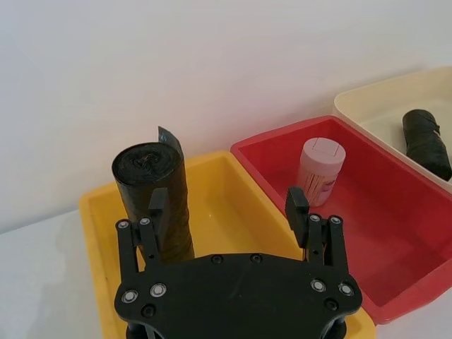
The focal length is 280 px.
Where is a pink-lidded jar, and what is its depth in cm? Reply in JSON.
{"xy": [322, 158], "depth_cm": 33.4}
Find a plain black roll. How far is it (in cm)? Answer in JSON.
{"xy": [426, 147], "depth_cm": 42.2}
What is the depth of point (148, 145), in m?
0.204
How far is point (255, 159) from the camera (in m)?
0.399
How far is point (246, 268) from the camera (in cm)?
11.1
